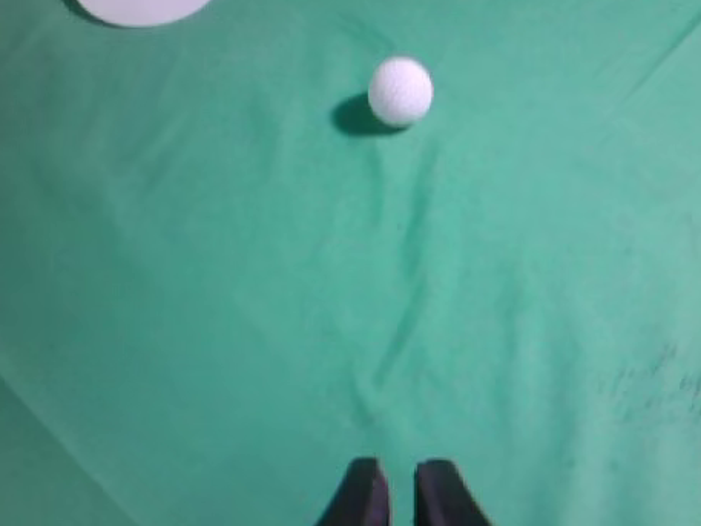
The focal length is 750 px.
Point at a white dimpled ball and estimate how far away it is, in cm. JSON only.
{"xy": [402, 91], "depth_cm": 46.1}
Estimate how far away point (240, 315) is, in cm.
42.7
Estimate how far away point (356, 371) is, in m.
0.40
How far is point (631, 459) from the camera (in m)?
0.36
